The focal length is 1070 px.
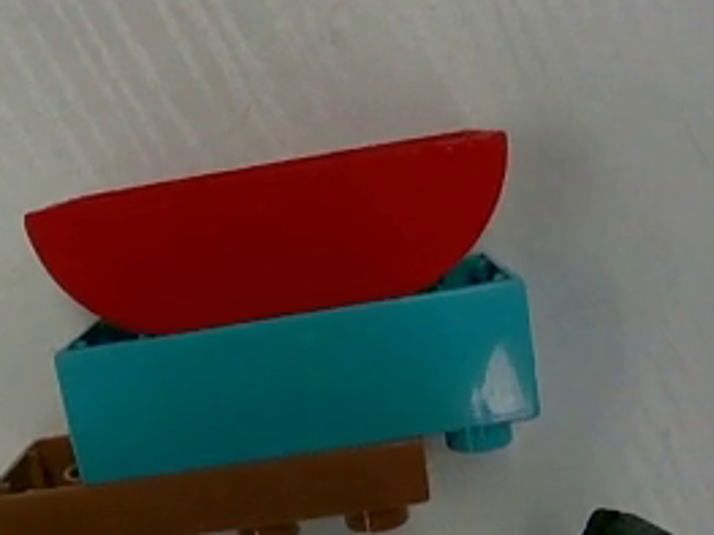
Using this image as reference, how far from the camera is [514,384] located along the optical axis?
0.143 metres

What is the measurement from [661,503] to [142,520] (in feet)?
0.284

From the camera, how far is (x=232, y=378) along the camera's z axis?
0.141m

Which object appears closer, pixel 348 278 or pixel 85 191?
pixel 348 278

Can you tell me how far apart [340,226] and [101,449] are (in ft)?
0.145

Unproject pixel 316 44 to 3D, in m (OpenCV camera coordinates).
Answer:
(-0.007, -0.033, 0.167)

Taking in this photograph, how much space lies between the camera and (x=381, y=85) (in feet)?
0.551

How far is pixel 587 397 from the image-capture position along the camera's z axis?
0.575ft

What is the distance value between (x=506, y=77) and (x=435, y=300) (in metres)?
0.044

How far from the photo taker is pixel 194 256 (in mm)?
140

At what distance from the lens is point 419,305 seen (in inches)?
5.54

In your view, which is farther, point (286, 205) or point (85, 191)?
point (85, 191)

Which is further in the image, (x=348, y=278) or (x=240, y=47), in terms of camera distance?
(x=240, y=47)

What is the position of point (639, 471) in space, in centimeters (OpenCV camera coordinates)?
(4.6, 3.3, 17.7)

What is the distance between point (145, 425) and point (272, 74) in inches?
2.30

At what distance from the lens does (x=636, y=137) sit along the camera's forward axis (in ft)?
0.558

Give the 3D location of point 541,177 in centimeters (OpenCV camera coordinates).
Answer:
(2.8, -1.3, 17.0)

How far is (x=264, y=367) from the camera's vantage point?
0.141 m

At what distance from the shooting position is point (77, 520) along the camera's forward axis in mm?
144

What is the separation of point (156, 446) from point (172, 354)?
13mm
